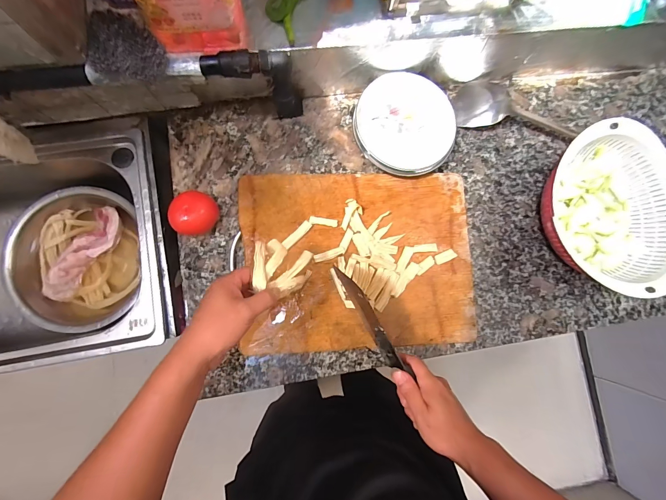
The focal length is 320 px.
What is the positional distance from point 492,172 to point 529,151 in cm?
8.9

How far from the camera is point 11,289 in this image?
60.4cm

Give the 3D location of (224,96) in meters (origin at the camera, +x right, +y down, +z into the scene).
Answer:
(-0.188, -0.266, 0.552)

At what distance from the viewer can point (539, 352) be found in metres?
1.381

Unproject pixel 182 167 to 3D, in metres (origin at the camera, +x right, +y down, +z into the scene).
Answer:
(-0.257, -0.141, 0.543)

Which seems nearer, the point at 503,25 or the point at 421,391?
the point at 421,391

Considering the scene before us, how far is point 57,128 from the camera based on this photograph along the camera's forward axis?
1.756 feet

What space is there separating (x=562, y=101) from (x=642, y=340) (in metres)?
1.040

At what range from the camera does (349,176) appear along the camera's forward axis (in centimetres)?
55.3

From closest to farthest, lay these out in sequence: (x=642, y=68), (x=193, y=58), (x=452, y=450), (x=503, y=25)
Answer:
(x=452, y=450) → (x=193, y=58) → (x=503, y=25) → (x=642, y=68)

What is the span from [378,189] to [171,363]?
1.320 ft

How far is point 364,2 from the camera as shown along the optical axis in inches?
19.09

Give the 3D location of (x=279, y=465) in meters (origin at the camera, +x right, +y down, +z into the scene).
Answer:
(-0.066, 0.265, 0.391)

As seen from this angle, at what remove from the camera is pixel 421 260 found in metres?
0.541

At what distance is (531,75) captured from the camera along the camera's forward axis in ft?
2.033

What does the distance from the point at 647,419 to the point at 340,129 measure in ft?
4.891

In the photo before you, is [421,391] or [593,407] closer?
[421,391]

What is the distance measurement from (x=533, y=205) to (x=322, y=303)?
1.405ft

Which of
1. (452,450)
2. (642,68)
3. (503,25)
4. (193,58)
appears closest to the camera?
(452,450)

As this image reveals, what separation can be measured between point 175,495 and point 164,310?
44.48 inches

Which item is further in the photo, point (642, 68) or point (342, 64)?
point (642, 68)

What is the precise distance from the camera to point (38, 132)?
20.88 inches

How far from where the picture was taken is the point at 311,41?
456 millimetres
